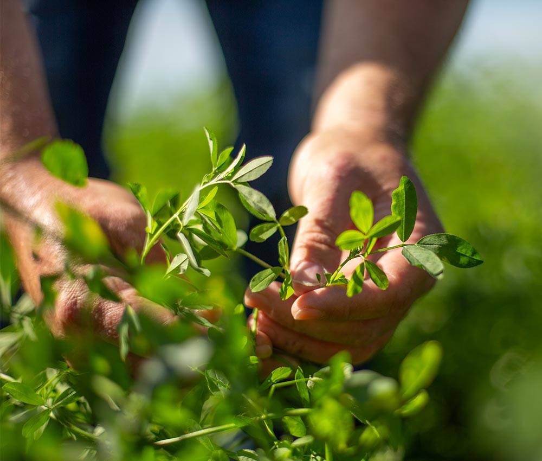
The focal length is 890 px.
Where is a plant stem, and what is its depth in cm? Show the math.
Position in the image: (229, 427)
Endpoints: (153, 444), (309, 408)
Size in the image = sqrt((309 - 153)^2 + (444 - 408)^2) = 160 px
True size: about 8.7 cm
Depth = focal length * true size / size in the image = 890 * 8.7 / 160 = 48.4 cm
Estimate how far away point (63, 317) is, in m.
0.64
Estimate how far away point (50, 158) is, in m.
0.51
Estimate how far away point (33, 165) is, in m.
0.73
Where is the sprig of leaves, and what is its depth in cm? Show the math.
Position in the image: (404, 229)
Endpoints: (335, 241), (473, 247)
Size in the image = sqrt((473 - 335)^2 + (247 - 241)^2) = 138 px
True size: about 8.3 cm
Depth = focal length * true size / size in the image = 890 * 8.3 / 138 = 53.5 cm
